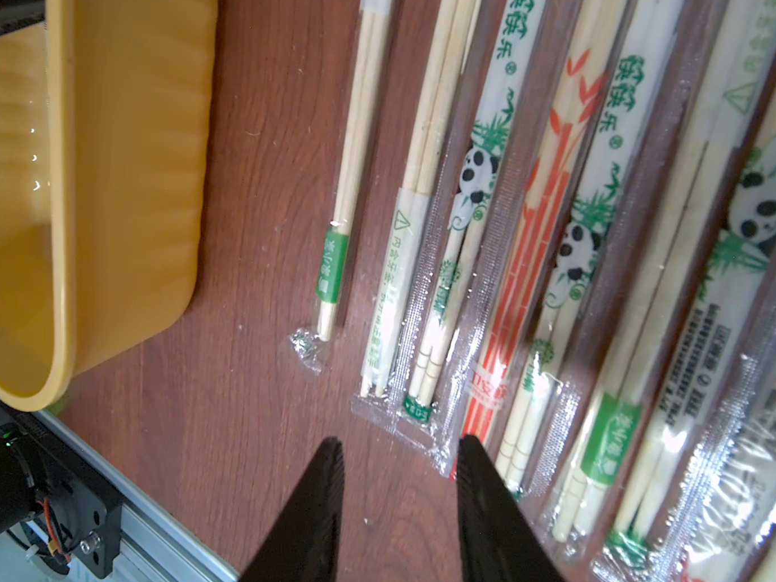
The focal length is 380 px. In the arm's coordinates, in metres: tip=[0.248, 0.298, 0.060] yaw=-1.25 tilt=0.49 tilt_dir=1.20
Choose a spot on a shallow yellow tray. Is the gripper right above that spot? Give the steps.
Shallow yellow tray: pixel (1, 188)
Spot straight below the gripper: (460, 377)
Error right in the image: about -0.261 m
Error up in the image: about 0.061 m
Image right, in the arm's axes = (cos(yaw), sin(yaw)) = (cos(-1.25), sin(-1.25)) = (0.315, -0.949)
Image up, in the arm's axes = (-sin(yaw), cos(yaw)) = (0.949, 0.315)
Move = error right * image right + error up * image up = -0.261 * (0.315, -0.949) + 0.061 * (0.949, 0.315) = (-0.024, 0.267) m
Goal = tip + move = (0.248, 0.298) + (-0.024, 0.267) = (0.224, 0.565) m
Length of the move = sqrt((-0.024)^2 + 0.267^2) = 0.268 m
Lined up (within 0.02 m)? 0.268 >= 0.02, so no
